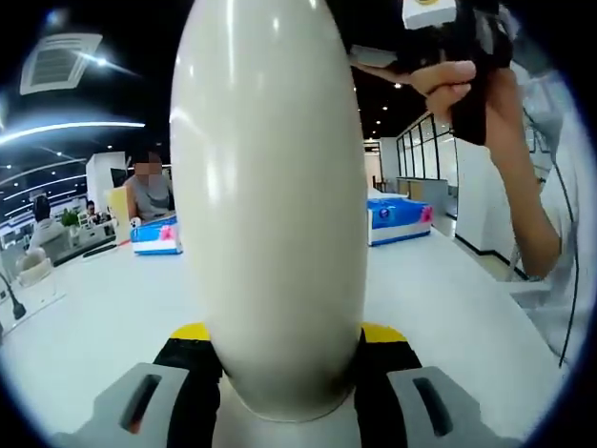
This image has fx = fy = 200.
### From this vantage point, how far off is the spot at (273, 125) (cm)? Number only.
4.7

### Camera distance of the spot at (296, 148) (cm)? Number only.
4.9

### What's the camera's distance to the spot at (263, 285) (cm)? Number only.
5.5

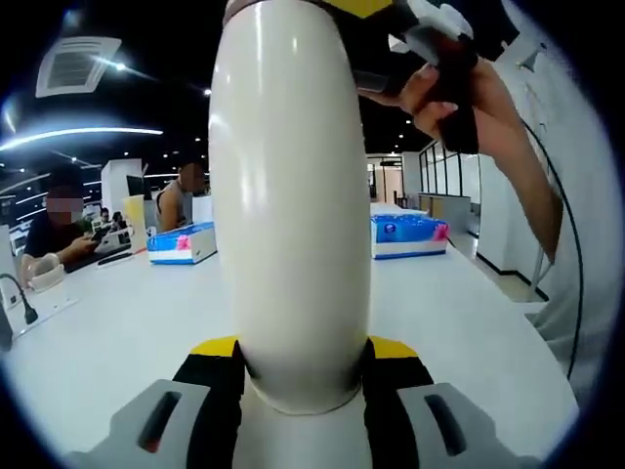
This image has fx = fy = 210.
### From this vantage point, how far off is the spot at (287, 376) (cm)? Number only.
7.4

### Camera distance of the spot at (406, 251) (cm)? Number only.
30.7

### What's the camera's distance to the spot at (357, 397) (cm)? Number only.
9.1

